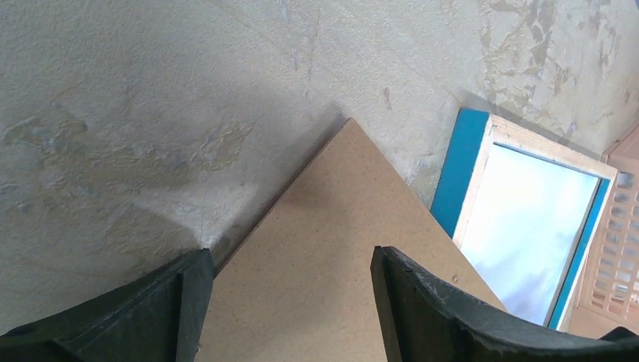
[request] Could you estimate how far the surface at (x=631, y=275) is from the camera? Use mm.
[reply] 504 millimeters
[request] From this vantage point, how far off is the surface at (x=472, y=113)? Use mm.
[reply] 232 millimeters
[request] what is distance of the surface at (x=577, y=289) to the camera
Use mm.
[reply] 569 millimeters
